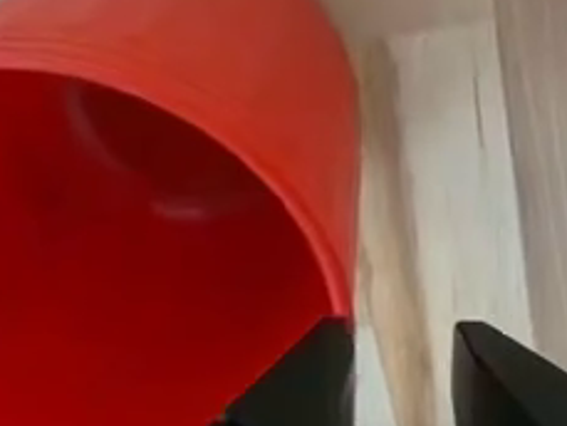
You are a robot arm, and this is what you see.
6.2 inches — is the spot at column 508, row 320 closer than that to the camera? Return a boolean.
false
What is the direct line distance between the spot at column 216, row 177 and the spot at column 508, row 320?
3.7 inches
Need depth of the spot at column 402, row 310 from the camera.
9.2 inches
How far from the camera would you say the spot at column 120, row 142 is?
8.0 inches
Looking at this photo, would you say the spot at column 362, row 372 is nearer to the camera than the spot at column 345, row 380? Return a boolean.
false
Has the spot at column 216, row 177 got more than 6 inches of space between it and the camera? Return a boolean.
true
